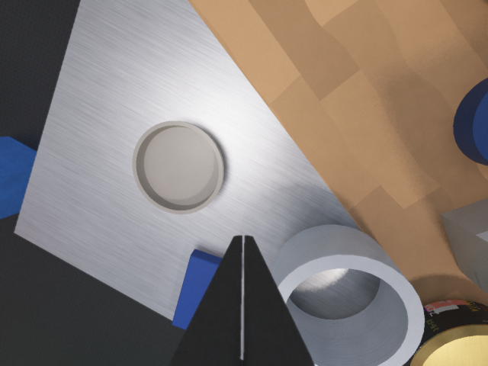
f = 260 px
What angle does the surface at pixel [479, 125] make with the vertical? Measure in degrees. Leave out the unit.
90

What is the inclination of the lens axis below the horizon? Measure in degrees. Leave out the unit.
75

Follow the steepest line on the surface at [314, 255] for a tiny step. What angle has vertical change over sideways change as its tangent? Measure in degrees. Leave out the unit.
89

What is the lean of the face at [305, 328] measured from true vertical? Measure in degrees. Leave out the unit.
0

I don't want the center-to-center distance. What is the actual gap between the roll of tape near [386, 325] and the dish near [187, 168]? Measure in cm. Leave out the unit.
6.7

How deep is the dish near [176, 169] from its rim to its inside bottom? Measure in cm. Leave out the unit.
0.9

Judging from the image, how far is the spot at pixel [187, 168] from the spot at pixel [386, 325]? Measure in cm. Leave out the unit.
18.4

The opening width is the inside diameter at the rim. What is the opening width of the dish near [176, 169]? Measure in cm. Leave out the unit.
6.5

